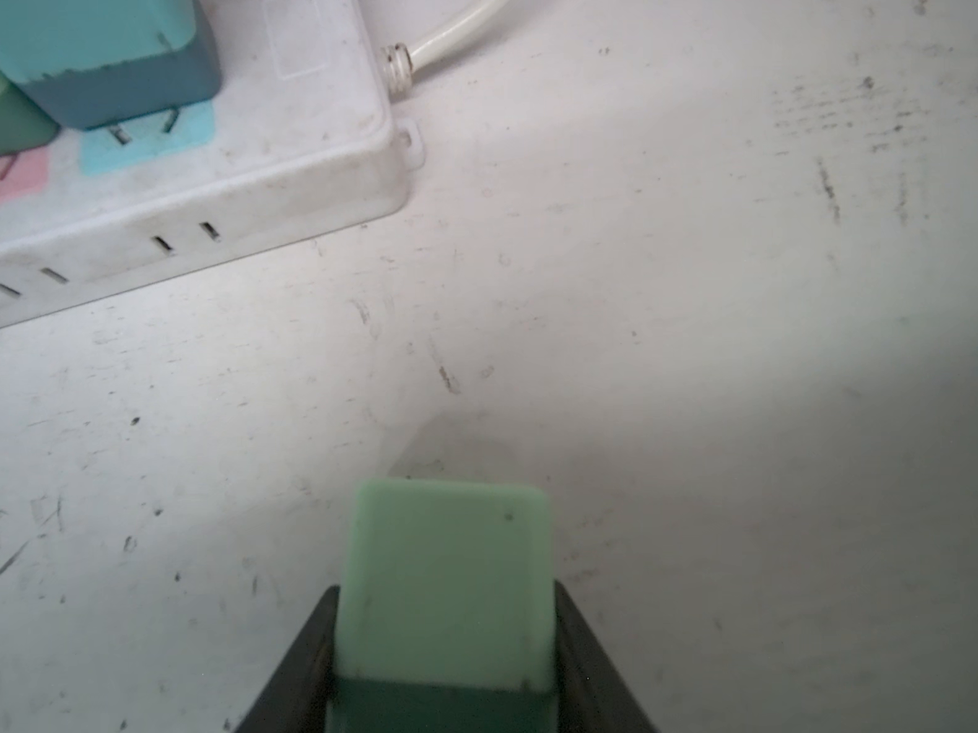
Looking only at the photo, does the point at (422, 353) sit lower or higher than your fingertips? Higher.
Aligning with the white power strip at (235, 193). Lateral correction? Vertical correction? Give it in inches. 2.0 in left; 3.0 in up.
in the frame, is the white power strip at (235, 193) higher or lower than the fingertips Higher.
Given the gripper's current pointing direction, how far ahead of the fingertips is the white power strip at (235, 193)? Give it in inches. 2.0 in.
